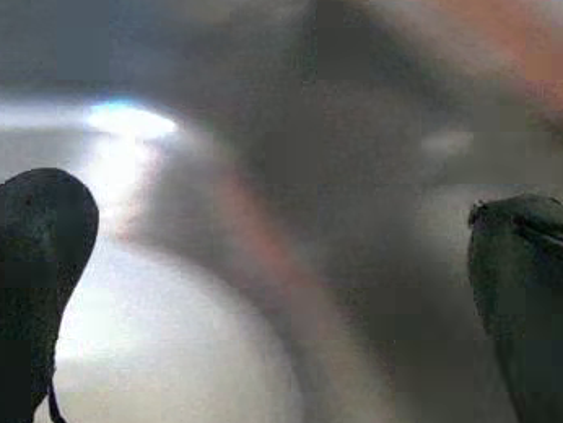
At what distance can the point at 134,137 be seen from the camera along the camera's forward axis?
1.262 ft

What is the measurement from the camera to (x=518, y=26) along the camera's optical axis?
1.265 ft

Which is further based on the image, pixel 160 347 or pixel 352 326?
pixel 352 326

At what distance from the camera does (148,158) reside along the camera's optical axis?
15.13 inches

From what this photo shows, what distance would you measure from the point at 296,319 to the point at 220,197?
85 millimetres

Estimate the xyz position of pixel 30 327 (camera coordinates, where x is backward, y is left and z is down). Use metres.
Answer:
(-0.079, 0.031, 0.014)

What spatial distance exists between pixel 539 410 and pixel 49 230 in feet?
0.217

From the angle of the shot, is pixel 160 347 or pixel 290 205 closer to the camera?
pixel 160 347

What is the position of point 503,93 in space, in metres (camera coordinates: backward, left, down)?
(-0.299, -0.098, -0.053)

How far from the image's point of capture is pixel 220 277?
1.168 ft

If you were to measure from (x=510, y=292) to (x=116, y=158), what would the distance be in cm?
31.3

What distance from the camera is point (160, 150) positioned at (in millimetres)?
388

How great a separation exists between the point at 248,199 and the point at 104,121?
0.315ft

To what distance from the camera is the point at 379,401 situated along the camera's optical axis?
324 millimetres

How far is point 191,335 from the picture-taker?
0.303m

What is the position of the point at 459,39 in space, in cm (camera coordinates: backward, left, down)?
(-32.6, -8.7, -8.4)

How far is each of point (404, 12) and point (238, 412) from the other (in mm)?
203

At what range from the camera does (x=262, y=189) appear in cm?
38.3

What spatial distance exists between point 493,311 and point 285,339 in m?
0.254

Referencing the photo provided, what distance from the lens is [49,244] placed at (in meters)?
0.086
